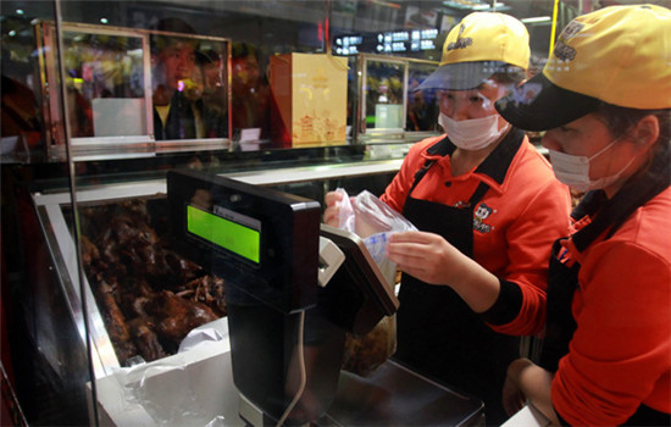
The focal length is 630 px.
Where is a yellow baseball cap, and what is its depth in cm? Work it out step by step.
Position in the image: (480, 51)
Endpoints: (417, 88), (523, 25)
Apparent span = √((523 − 417)² + (88 − 25)²) = 123 px
Physical span ≈ 26.2 cm
Depth = focal length × physical span ÷ apparent span = 630 × 26.2 ÷ 123 = 134.2 cm
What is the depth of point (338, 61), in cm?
179.6
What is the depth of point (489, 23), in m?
1.346
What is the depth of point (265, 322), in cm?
135.0
